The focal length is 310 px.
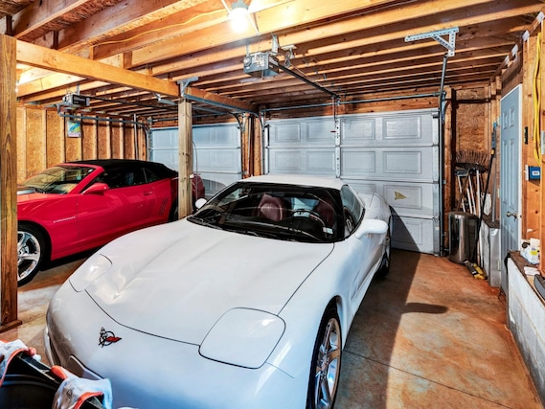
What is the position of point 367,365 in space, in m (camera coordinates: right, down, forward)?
(0.70, 1.19, 2.31)

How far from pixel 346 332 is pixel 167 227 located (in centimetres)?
163

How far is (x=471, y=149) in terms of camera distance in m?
5.18

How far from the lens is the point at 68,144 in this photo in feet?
24.7

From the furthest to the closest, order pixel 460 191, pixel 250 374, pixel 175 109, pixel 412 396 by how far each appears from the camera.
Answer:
pixel 175 109, pixel 460 191, pixel 412 396, pixel 250 374

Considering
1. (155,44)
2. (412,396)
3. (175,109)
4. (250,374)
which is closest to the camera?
(250,374)

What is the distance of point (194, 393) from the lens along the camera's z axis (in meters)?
1.16

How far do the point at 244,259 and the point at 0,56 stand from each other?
9.01 feet

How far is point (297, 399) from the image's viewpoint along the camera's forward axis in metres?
1.31

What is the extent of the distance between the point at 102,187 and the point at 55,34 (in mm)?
1846

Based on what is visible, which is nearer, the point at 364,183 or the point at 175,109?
the point at 364,183

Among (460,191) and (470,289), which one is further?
(460,191)

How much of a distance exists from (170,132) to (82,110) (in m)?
2.10

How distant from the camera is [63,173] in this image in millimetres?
4552

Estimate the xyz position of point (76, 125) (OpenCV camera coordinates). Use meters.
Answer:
(-4.82, -1.93, 7.53)

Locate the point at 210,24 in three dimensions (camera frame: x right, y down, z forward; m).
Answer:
(-0.56, -1.62, 2.79)

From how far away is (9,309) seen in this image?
2.69 metres

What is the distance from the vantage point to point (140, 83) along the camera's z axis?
4192 millimetres

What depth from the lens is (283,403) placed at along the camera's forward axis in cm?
123

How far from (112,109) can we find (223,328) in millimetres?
7873

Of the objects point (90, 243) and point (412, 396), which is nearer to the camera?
point (412, 396)

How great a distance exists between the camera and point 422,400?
6.50ft

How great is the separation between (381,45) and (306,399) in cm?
361
